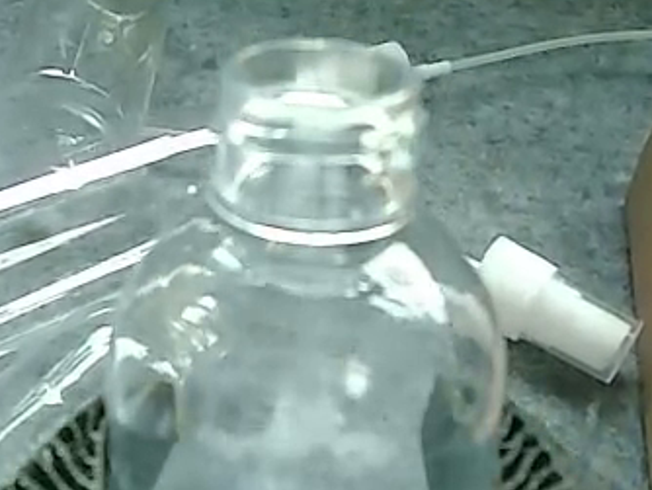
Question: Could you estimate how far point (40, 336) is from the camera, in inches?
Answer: It's 8.8 inches away.

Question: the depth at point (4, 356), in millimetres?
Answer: About 219 millimetres.

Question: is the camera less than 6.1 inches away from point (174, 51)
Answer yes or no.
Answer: No

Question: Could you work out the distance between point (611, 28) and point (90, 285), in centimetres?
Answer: ~22.1 centimetres

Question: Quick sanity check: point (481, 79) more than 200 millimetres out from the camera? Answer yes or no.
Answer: Yes

